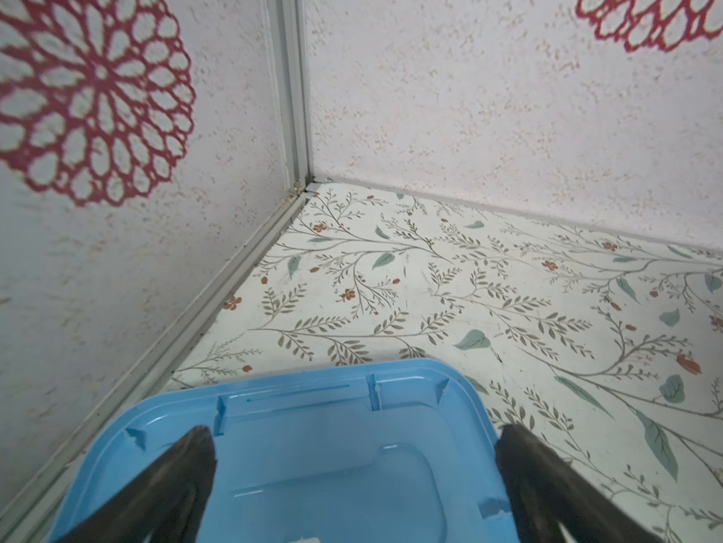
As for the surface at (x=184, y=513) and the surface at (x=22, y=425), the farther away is the surface at (x=22, y=425).
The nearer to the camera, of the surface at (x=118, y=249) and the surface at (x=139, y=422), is the surface at (x=139, y=422).
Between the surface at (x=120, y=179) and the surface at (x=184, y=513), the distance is 25.0 cm.
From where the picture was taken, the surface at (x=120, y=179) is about 23.9 cm away.
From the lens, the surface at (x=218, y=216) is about 35.4 cm away.
